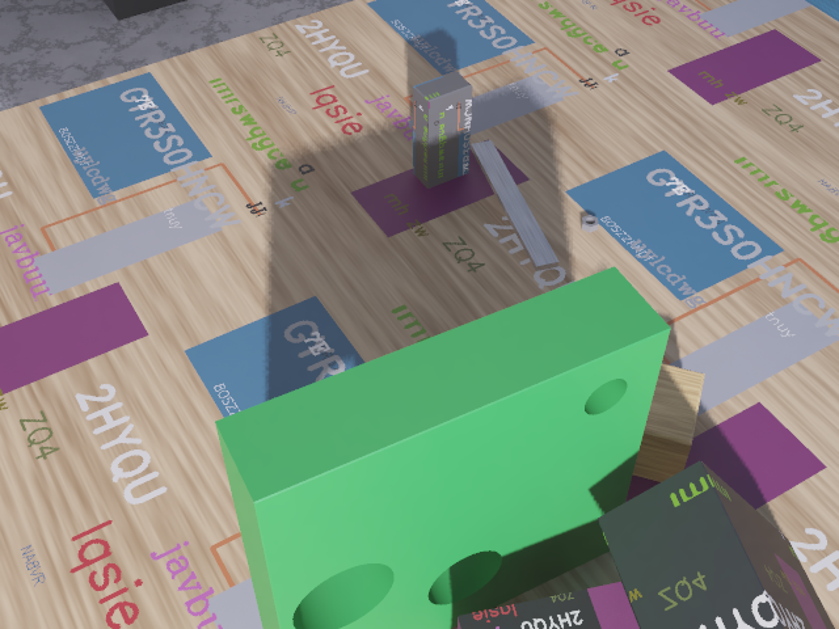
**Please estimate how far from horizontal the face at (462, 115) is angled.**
~90 deg

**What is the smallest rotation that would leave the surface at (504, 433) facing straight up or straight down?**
~90 deg

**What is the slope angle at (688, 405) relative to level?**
~1 deg

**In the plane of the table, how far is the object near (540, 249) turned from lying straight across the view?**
~73 deg

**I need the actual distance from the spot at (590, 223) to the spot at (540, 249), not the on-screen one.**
~1.7 inches

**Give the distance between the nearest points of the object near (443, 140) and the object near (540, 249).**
~0.4 inches

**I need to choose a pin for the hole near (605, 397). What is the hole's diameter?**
~0.8 inches

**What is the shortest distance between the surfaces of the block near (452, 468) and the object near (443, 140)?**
~9.4 inches

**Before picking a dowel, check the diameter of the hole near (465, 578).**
~1.4 inches

